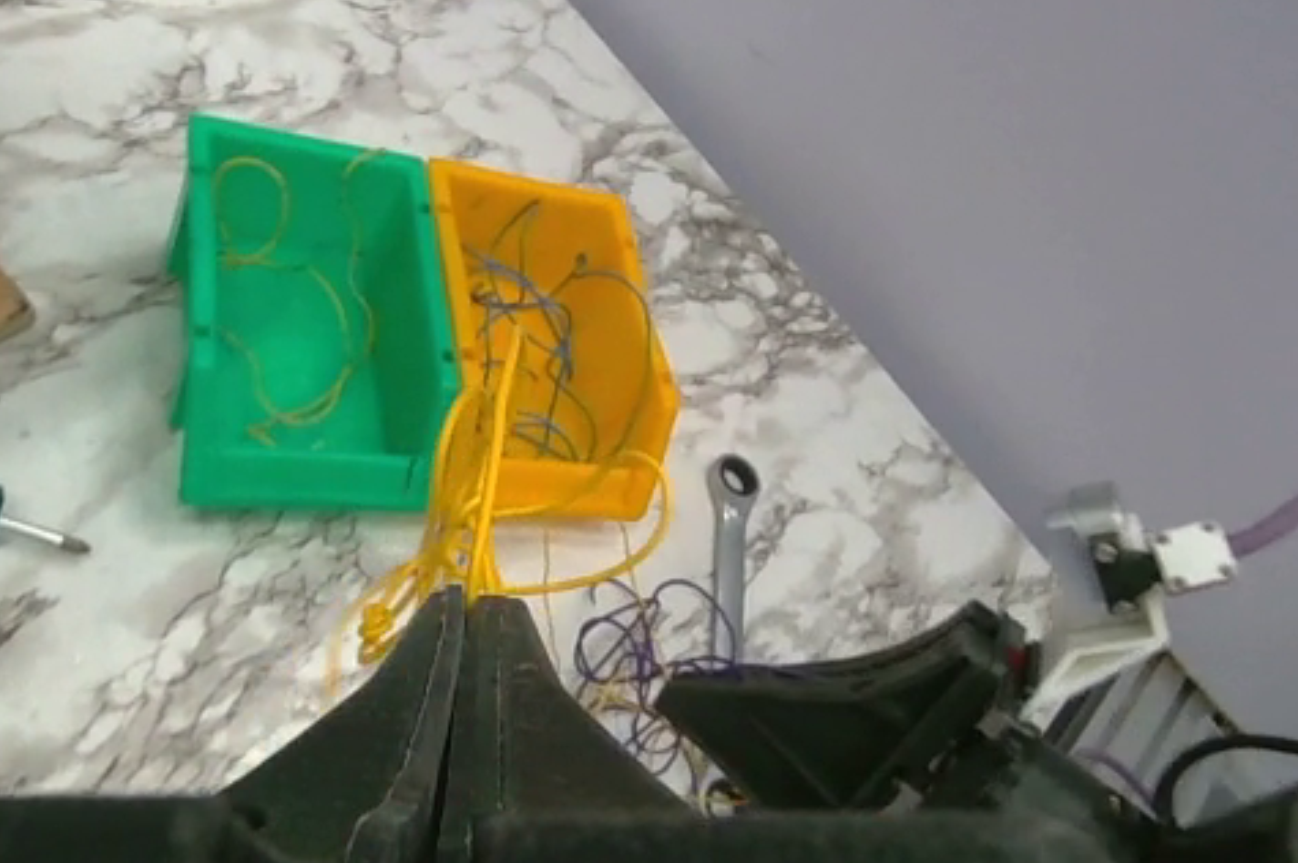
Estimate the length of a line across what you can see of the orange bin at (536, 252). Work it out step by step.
Physical span ≈ 18.7 cm
Edges: (524, 178), (599, 516)
Span in the image = √((599 - 524)² + (516 - 178)²) = 346 px
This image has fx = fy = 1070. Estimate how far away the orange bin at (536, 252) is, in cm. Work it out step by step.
Distance from the camera = focal length · physical span / span in the image = 1070 · 18.7 / 346 = 57.8 cm
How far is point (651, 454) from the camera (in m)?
0.556
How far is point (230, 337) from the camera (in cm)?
54.0
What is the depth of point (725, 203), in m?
0.778
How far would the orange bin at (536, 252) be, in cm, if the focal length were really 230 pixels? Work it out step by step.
Distance from the camera = focal length · physical span / span in the image = 230 · 18.7 / 346 = 12.4 cm
